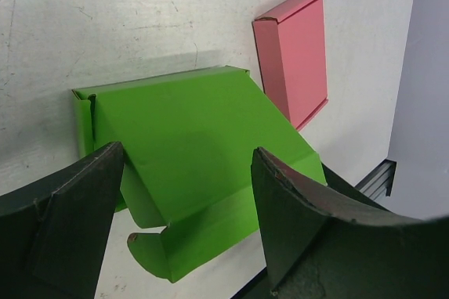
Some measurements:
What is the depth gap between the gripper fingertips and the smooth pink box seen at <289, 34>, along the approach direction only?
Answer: About 0.157 m
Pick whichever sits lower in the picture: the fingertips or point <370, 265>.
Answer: Point <370, 265>
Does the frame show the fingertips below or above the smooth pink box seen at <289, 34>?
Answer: Below
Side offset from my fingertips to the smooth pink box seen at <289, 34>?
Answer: Right: 0.088 m
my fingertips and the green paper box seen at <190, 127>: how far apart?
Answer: About 0.027 m
